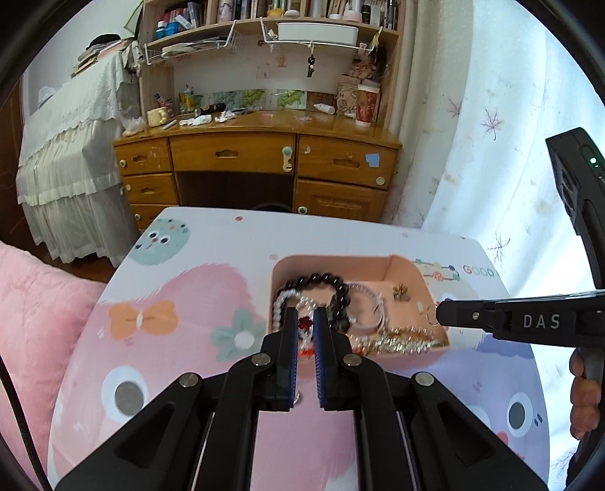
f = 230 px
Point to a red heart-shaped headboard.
Red heart-shaped headboard not visible.
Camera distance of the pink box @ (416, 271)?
25.7 cm.
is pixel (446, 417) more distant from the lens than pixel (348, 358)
Nope.
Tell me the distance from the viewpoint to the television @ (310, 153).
No television in this image.
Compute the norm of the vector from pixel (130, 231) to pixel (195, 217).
97.4 cm.
